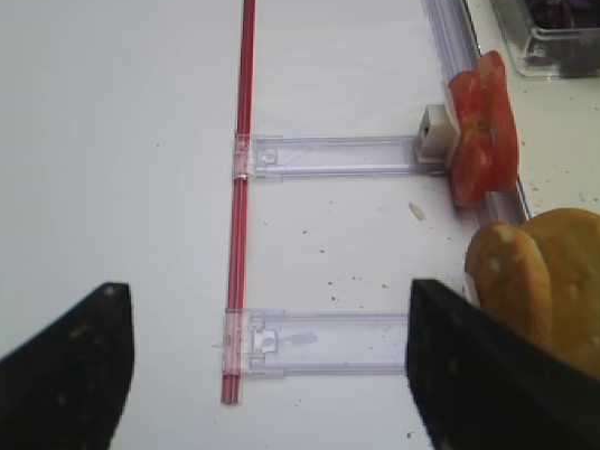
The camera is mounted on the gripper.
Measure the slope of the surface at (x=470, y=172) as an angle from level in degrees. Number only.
83

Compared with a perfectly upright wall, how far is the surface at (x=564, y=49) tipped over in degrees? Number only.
1

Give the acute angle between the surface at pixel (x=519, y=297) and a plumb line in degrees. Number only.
11

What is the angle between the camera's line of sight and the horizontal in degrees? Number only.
60

